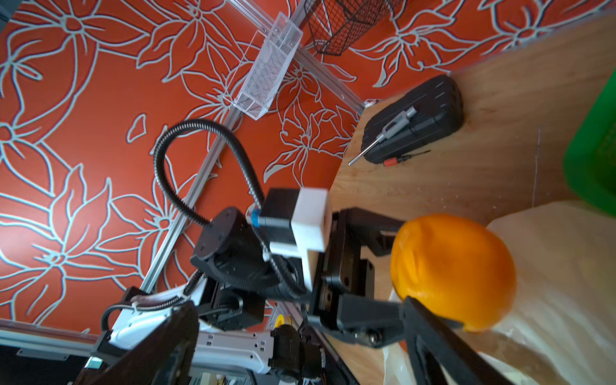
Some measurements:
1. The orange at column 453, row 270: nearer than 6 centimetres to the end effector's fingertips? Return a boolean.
false
